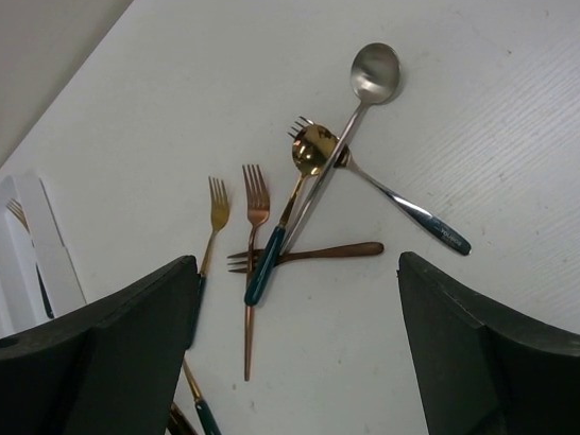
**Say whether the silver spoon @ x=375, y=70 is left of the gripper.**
no

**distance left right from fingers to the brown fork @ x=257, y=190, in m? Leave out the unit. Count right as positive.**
-0.049

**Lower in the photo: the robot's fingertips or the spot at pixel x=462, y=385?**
the spot at pixel x=462, y=385

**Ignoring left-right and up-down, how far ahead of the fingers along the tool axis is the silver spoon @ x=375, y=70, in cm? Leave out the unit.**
24.0

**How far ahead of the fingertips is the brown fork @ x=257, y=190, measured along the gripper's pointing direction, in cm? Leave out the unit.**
20.8

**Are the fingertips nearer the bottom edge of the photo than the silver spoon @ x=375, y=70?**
yes

